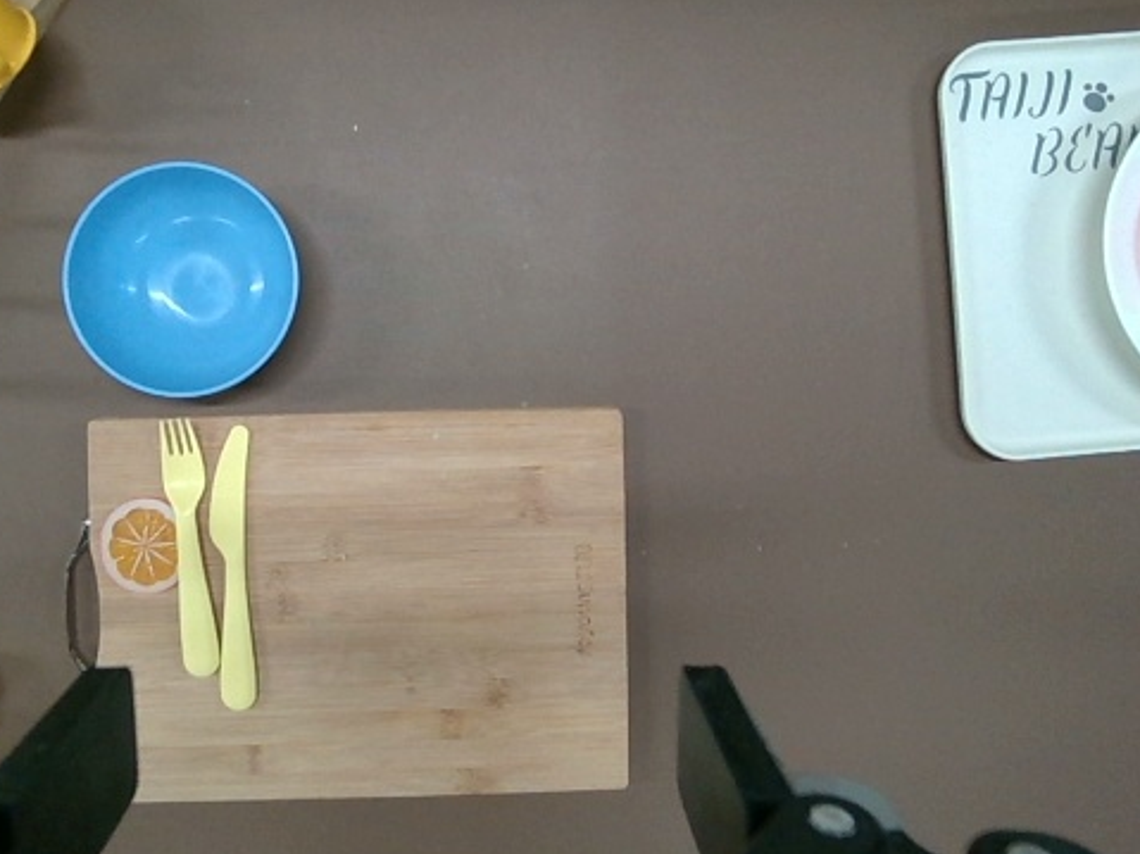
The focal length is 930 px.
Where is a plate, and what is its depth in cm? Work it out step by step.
Pixel: (182, 274)
Edges: (63, 279), (298, 279)
Size in pixels = 298 - 63 = 235 px
True size ~ 13.4 cm
Depth = focal length * true size / size in pixels = 930 * 13.4 / 235 = 53.0 cm
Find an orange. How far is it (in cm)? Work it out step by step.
Pixel: (139, 553)
Edges: (139, 500), (139, 591)
Size in pixels = 591 - 500 = 91 px
True size ~ 5.5 cm
Depth = focal length * true size / size in pixels = 930 * 5.5 / 91 = 56.2 cm
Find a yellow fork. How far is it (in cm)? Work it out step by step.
Pixel: (177, 436)
Edges: (179, 418), (200, 677)
Size in pixels = sqrt((200 - 179)**2 + (677 - 418)**2) = 260 px
True size ~ 15.8 cm
Depth = focal length * true size / size in pixels = 930 * 15.8 / 260 = 56.5 cm
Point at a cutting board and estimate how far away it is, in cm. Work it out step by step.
Pixel: (436, 553)
Edges: (101, 611), (625, 599)
Size in pixels = sqrt((625 - 101)**2 + (611 - 599)**2) = 524 px
True size ~ 32.2 cm
Depth = focal length * true size / size in pixels = 930 * 32.2 / 524 = 57.1 cm
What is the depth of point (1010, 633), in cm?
58.6
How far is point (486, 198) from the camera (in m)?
0.583
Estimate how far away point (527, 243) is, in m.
0.583
